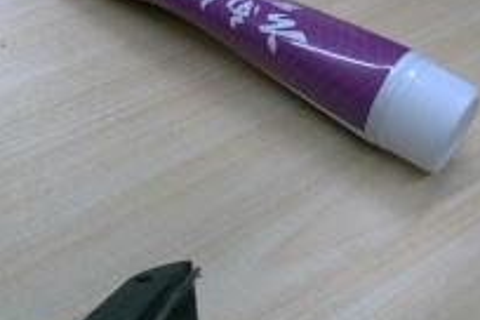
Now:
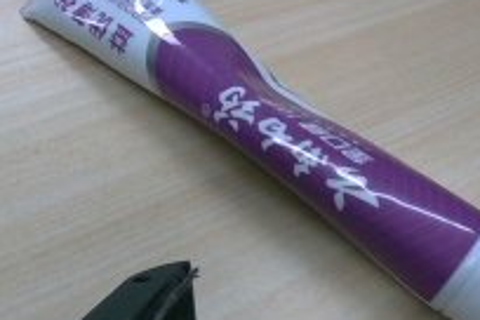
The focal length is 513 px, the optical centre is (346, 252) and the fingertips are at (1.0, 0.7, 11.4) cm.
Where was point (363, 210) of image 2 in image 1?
[292, 48]
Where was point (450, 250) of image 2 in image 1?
[372, 72]
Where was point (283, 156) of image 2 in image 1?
[220, 12]
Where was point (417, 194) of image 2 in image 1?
[342, 32]
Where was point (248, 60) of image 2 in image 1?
out of view
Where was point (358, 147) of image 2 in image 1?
[289, 0]
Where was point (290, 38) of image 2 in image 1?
out of view
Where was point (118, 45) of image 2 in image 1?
out of view
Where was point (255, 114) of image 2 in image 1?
out of view
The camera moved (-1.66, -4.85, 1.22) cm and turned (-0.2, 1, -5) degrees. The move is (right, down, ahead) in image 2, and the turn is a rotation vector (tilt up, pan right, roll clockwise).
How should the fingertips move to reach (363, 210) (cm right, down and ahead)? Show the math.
Match in image 1: (292, 48)
Lens distortion: small
Corrected for the turn = (292, 48) rotated by (0.2, -1, 5) degrees = (301, 41)
Disparity in y = 41 - 210 = -169 px
Pixels from centre = 41 - 252 = -211 px
Depth = (focal length · move down - pixels from centre · move ahead) / disparity = (513 · (-4.85) - (-211) · 1.22) / (-169) = (-2488.05 - (-257.42)) / (-169) = -2230.63 / (-169) = 13.2 cm
Right of the camera = (x - centre x) · depth / focal length = (363 - 346) · 13.2 / 513 = 0.4 cm
Down from the camera = (y - centre y) · depth / focal length = (210 - 252) · 13.2 / 513 = -1.1 cm
Offset = (right, down, depth) - fingertips = (0.4, -1.1, 13.2) - (1.0, 0.7, 11.4) = (-0.6, -1.8, 1.8) cm
Between the fingers? no
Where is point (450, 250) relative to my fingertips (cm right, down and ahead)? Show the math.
Match in image 1: (372, 72)
Lens distortion: small
Corrected for the turn = (372, 72) rotated by (0.2, -1, 5) degrees = (379, 73)
Disparity in y = 73 - 250 = -177 px
Pixels from centre = 73 - 252 = -179 px
Depth = (focal length · move down - pixels from centre · move ahead) / disparity = (513 · (-4.85) - (-179) · 1.22) / (-177) = (-2488.05 - (-218.38)) / (-177) = -2269.67 / (-177) = 12.8 cm
Right of the camera = (x - centre x) · depth / focal length = (450 - 346) · 12.8 / 513 = 2.6 cm
Down from the camera = (y - centre y) · depth / focal length = (250 - 252) · 12.8 / 513 = 0.0 cm
Offset = (right, down, depth) - fingertips = (2.6, 0.0, 12.8) - (1.0, 0.7, 11.4) = (1.6, -0.7, 1.4) cm
Between the fingers? no
